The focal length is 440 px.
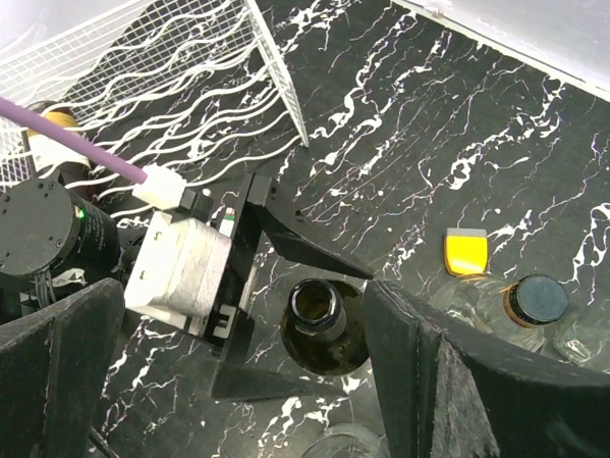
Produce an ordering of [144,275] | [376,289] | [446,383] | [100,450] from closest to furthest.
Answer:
[446,383] < [376,289] < [144,275] < [100,450]

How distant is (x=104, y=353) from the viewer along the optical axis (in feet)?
0.416

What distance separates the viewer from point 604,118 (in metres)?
0.562

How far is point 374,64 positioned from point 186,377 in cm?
48.3

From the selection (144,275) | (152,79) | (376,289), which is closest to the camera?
(376,289)

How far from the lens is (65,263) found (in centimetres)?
22.5

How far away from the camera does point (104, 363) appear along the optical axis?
12.7 cm

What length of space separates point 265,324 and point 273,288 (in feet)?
0.149

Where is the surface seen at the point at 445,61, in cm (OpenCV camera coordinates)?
(18.8, -22.5, 61.5)

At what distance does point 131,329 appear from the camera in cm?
54.1

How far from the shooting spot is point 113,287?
0.449ft

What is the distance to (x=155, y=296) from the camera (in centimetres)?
19.9

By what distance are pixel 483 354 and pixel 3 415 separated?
0.089m

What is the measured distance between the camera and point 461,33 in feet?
2.057

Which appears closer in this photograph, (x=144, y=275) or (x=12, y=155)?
(x=144, y=275)

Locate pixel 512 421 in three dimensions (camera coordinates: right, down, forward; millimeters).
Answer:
(30, 28, 67)

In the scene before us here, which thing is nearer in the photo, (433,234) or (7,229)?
(7,229)

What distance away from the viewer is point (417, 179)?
0.565 m

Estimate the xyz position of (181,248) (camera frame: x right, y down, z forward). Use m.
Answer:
(-0.057, 0.009, 0.200)

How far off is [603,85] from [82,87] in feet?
2.393

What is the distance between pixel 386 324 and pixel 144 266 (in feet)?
0.416

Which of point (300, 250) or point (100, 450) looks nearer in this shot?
point (300, 250)

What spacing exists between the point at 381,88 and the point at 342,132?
0.272 feet
